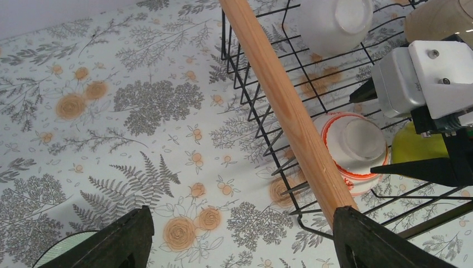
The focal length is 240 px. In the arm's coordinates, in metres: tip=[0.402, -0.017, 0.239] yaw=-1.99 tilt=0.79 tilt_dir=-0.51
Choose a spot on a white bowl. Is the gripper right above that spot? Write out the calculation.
White bowl: pixel (336, 20)
Where the gripper would land: (227, 221)
Offset right in the image ≈ 0.144 m
Offset up in the image ≈ 0.254 m
Image right, in the arm's axes = (cos(yaw), sin(yaw)) = (cos(-1.99), sin(-1.99)) = (-0.407, -0.913)
Image up, in the arm's axes = (-sin(yaw), cos(yaw)) = (0.913, -0.407)
Move = offset right × image right + offset up × image up = 0.144 × (-0.407, -0.913) + 0.254 × (0.913, -0.407) = (0.173, -0.235) m
Target = tip + move = (0.402, -0.017) + (0.173, -0.235) = (0.575, -0.252) m
Distance to move = √(0.173² + (-0.235)²) = 0.292 m
Lined up (within 0.02 m)? 0.292 ≥ 0.02, so no
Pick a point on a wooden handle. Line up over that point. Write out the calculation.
Wooden handle: pixel (329, 188)
Where the gripper would land: (227, 221)
Offset right in the image ≈ 0.054 m
Offset up in the image ≈ 0.016 m
Image right, in the arm's axes = (cos(yaw), sin(yaw)) = (cos(-1.99), sin(-1.99)) = (-0.407, -0.913)
Image up, in the arm's axes = (-sin(yaw), cos(yaw)) = (0.913, -0.407)
Move = offset right × image right + offset up × image up = 0.054 × (-0.407, -0.913) + 0.016 × (0.913, -0.407) = (-0.007, -0.056) m
Target = tip + move = (0.402, -0.017) + (-0.007, -0.056) = (0.395, -0.073) m
Distance to move = √((-0.007)² + (-0.056)²) = 0.056 m
Lined up already (within 0.02 m)? 0.056 ≥ 0.02, so no
